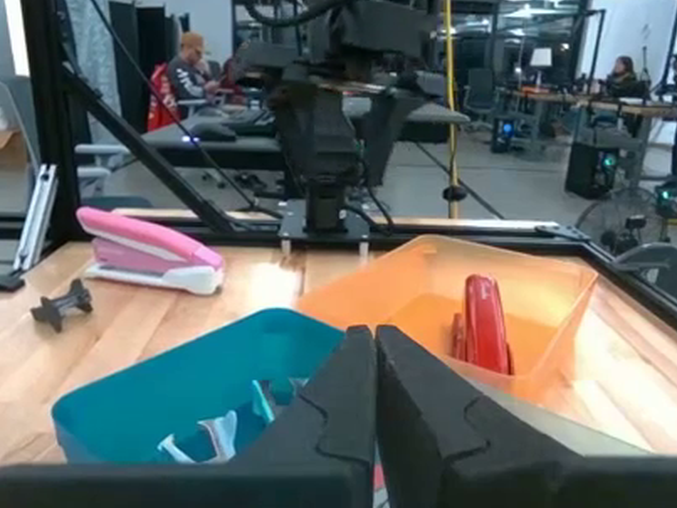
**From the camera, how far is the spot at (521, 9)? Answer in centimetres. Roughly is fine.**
445 centimetres

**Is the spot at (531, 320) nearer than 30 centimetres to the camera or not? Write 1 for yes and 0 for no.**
0

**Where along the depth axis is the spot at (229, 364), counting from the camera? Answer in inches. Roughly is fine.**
15 inches

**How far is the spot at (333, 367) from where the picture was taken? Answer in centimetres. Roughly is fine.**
8 centimetres

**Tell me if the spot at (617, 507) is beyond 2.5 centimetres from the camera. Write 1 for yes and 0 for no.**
1

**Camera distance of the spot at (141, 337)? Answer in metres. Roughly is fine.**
0.51 metres

